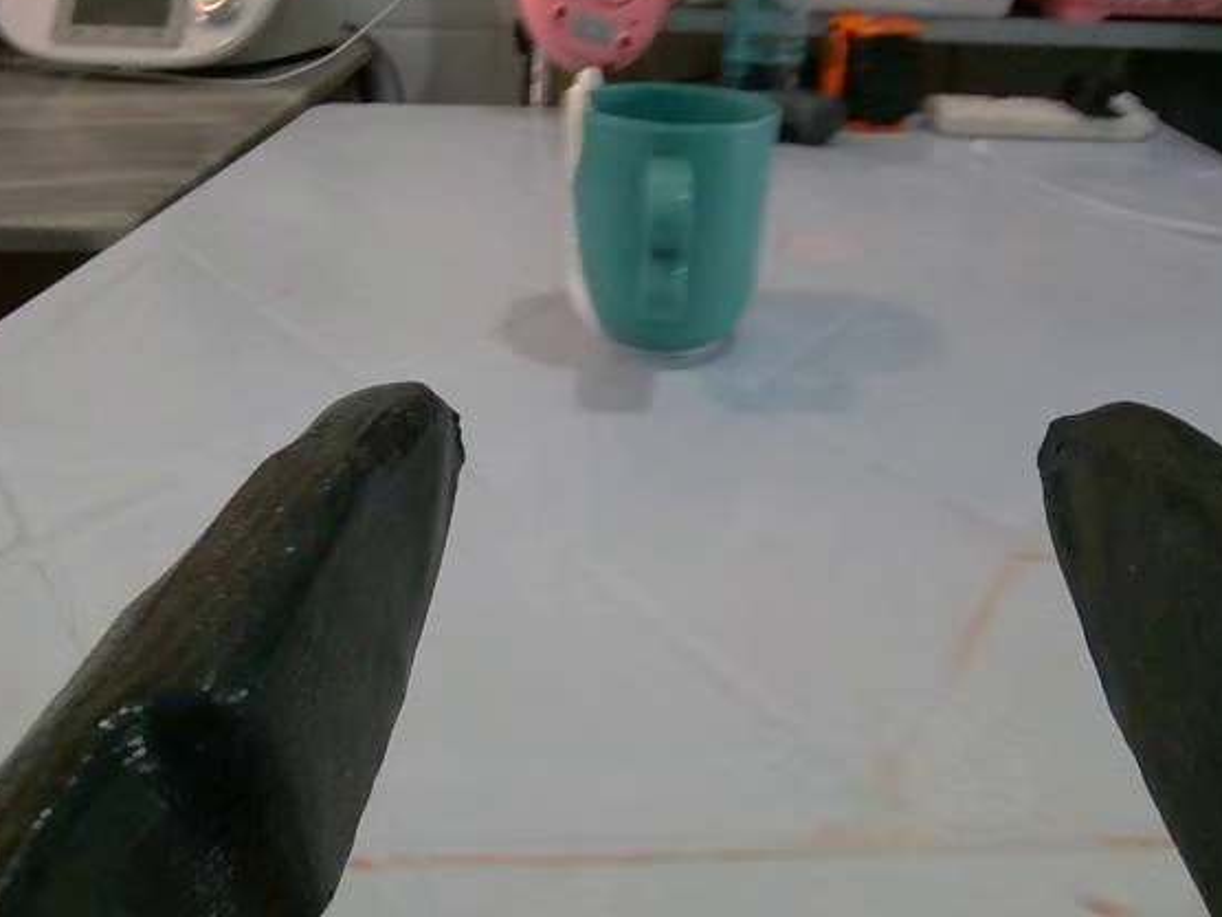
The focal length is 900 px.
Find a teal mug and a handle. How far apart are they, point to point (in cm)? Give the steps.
Teal mug: pixel (675, 157), depth ≈ 30.7 cm
Handle: pixel (669, 212), depth ≈ 30.8 cm
Difference across the image ≈ 1.9 cm
Depth difference = 30.8 − 30.7 = 0.1 cm
Straight-line distance = √(difference across the image² + depth difference²) = √(1.9² + 0.1²) = 1.9 cm
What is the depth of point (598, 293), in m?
0.346
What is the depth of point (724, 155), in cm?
30.9
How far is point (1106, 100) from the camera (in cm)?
73.8
